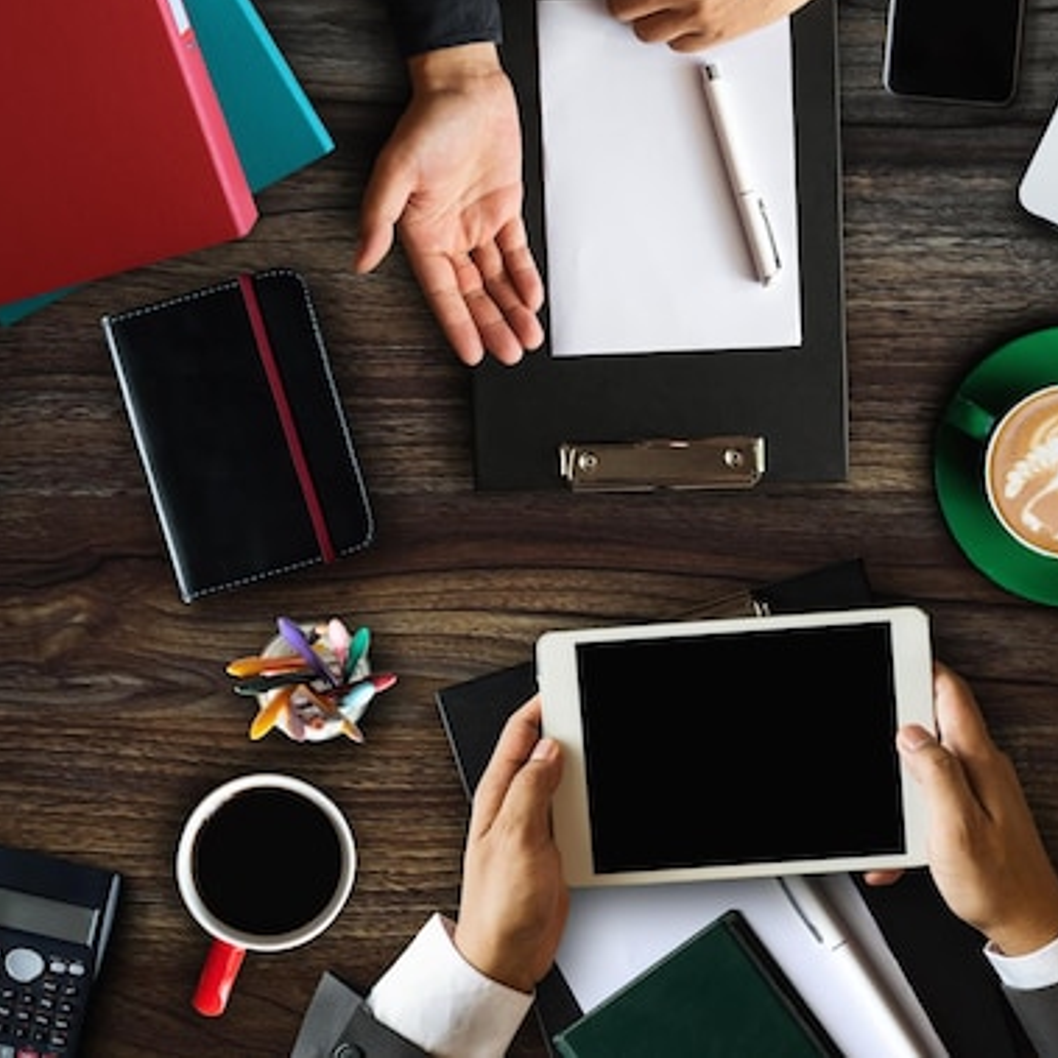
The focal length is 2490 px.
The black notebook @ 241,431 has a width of 0.1 m.
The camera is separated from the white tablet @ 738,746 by 1.3 m.
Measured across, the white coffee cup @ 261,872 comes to 0.1 m.
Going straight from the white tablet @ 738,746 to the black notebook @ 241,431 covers 0.3 m.
